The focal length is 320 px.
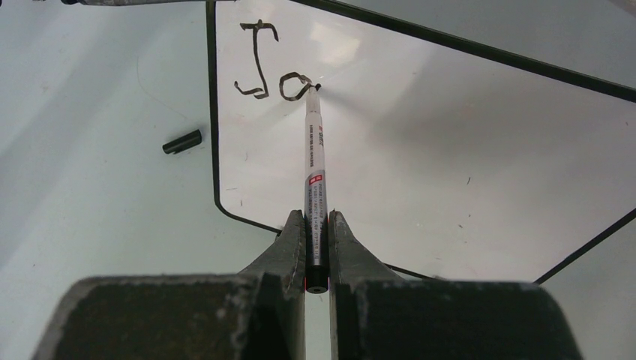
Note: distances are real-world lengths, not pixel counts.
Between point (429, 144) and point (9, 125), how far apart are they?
44.0 centimetres

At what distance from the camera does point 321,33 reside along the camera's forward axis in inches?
7.18

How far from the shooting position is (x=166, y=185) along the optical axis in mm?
342

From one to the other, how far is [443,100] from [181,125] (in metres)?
0.276

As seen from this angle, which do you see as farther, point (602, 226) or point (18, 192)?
point (18, 192)

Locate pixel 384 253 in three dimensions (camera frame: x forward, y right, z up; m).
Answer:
(0.301, 0.059, -0.067)

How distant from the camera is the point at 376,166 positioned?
236 millimetres

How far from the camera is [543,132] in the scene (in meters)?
0.192

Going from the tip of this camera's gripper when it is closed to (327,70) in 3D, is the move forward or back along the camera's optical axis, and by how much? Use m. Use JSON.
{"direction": "forward", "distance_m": 0.047}

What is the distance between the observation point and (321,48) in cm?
18.8

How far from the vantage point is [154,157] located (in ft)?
1.136

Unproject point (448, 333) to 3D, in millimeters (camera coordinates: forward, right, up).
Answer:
(32, 13, -15)

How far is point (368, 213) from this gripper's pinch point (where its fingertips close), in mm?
128

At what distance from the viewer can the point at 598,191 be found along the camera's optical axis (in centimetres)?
20.9

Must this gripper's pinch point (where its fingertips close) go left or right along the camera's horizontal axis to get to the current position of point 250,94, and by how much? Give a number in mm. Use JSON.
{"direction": "left", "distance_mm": 48}

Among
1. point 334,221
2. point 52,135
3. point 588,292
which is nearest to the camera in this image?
point 334,221

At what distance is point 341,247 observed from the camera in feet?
0.319

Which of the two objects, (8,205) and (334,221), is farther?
(8,205)

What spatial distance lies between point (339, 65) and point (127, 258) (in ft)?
0.967

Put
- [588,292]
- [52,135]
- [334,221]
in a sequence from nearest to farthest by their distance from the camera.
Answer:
[334,221]
[588,292]
[52,135]

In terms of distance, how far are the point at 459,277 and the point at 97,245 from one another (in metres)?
0.365

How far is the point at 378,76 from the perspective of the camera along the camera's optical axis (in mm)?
191

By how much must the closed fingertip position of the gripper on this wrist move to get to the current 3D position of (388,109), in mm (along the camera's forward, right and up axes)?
(55, 43, 63)

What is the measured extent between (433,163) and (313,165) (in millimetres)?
104

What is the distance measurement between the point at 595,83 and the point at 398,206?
14.1 centimetres

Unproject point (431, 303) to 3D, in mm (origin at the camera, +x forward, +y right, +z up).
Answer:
(33, 12, -13)

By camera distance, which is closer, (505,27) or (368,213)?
(368,213)
